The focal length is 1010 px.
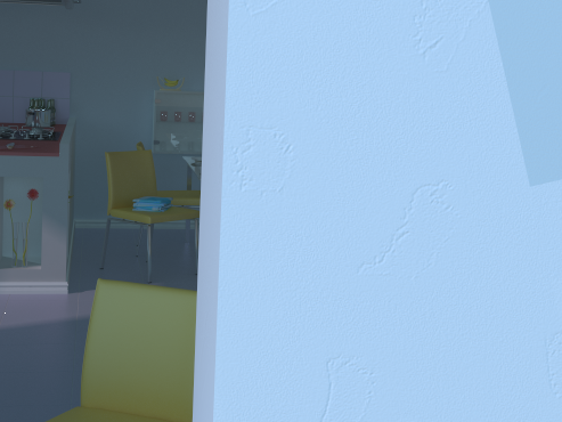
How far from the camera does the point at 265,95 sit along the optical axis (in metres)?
1.01

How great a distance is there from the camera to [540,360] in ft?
3.66

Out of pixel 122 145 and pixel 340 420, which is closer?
pixel 340 420

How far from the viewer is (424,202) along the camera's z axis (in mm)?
1062

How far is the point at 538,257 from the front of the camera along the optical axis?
1.10 m

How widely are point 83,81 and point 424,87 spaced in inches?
253

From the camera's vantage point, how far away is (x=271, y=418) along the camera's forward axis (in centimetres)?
107

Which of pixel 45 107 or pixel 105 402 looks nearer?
pixel 105 402

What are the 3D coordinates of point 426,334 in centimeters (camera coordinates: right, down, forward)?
(16, 13, 109)

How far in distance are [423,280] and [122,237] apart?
20.1ft

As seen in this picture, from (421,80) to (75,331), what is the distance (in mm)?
3939

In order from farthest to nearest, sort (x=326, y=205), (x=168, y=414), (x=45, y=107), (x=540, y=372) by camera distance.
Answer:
1. (x=45, y=107)
2. (x=168, y=414)
3. (x=540, y=372)
4. (x=326, y=205)

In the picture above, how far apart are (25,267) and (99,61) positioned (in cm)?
224

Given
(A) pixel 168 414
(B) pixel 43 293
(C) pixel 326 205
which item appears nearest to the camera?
(C) pixel 326 205

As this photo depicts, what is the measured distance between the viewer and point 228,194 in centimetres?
102

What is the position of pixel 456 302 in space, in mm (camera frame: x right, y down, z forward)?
(188, 97, 1087)

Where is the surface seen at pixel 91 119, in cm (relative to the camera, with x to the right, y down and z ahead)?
(-136, -66, 727)

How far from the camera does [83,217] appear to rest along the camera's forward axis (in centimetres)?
737

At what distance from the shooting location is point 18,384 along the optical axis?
4.00 m

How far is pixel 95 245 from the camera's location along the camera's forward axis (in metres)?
6.76

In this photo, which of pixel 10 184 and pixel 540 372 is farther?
pixel 10 184

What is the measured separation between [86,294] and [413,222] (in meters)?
4.56

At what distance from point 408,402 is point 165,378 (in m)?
1.64
